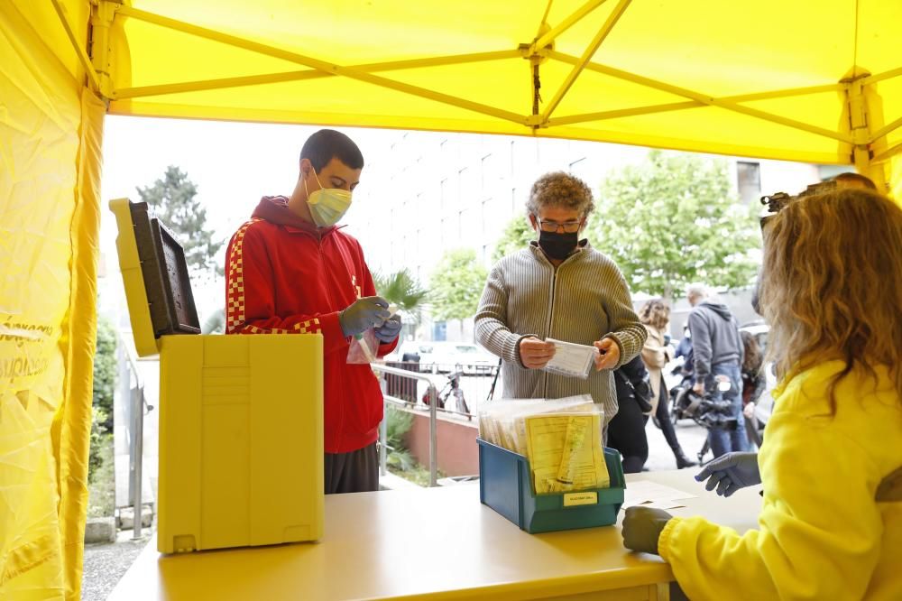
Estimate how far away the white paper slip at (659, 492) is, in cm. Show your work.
Edges: (624, 493), (696, 496)
Physical size ≈ 18.9 cm
Apparent size = √((696 - 624)² + (496 - 493)²) = 72 px
Focal length ≈ 590 px
Depth = focal length × physical size / apparent size = 590 × 18.9 / 72 = 154.9 cm
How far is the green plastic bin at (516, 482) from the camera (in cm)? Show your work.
Edges: (478, 484), (624, 495)
Physical size ≈ 32.0 cm
Apparent size = √((624 - 478)² + (495 - 484)²) = 146 px
Depth = focal length × physical size / apparent size = 590 × 32.0 / 146 = 129.3 cm
